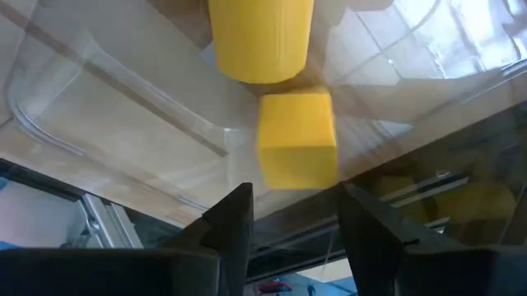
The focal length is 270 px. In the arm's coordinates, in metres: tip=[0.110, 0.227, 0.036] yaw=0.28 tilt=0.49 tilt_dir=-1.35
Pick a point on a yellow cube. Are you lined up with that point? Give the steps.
Yellow cube: at (297, 141)
Where the gripper would land: (292, 184)
Error right in the image ≈ 0.001 m
Error up in the image ≈ 0.021 m
Image right, in the arm's axes = (cos(yaw), sin(yaw)) = (cos(0.28), sin(0.28)) = (0.961, 0.276)
Image up, in the arm's axes = (-sin(yaw), cos(yaw)) = (-0.276, 0.961)
Move = error right × image right + error up × image up = 0.001 × (0.961, 0.276) + 0.021 × (-0.276, 0.961) = (-0.005, 0.020) m
New position = tip + move = (0.110, 0.227) + (-0.005, 0.020) = (0.105, 0.247) m
Distance to move = √((-0.005)² + 0.020²) = 0.021 m
Lined up (within 0.02 m)? 0.021 ≥ 0.02, so no
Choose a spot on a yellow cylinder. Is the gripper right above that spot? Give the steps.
Yellow cylinder: at (259, 37)
Where the gripper would land: (292, 184)
Error right in the image ≈ -0.014 m
Error up in the image ≈ 0.058 m
Image right, in the arm's axes = (cos(yaw), sin(yaw)) = (cos(0.28), sin(0.28)) = (0.961, 0.276)
Image up, in the arm's axes = (-sin(yaw), cos(yaw)) = (-0.276, 0.961)
Move = error right × image right + error up × image up = -0.014 × (0.961, 0.276) + 0.058 × (-0.276, 0.961) = (-0.029, 0.052) m
New position = tip + move = (0.110, 0.227) + (-0.029, 0.052) = (0.081, 0.279) m
Distance to move = √((-0.029)² + 0.052²) = 0.060 m
Lined up (within 0.02 m)? 0.060 ≥ 0.02, so no
